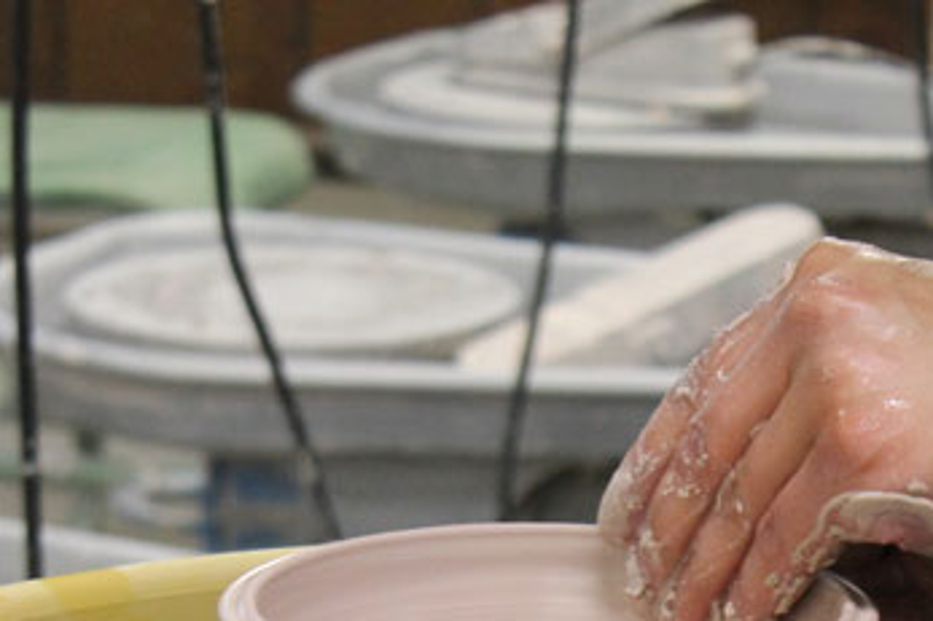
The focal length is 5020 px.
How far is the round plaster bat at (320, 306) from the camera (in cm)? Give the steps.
Edge pixels: (61, 291), (521, 306)
True span ≈ 23.1 cm
Span in the image = √((521 - 61)² + (306 - 291)²) = 460 px
Distance = focal length · true span / span in the image = 5020 · 23.1 / 460 = 252.1 cm
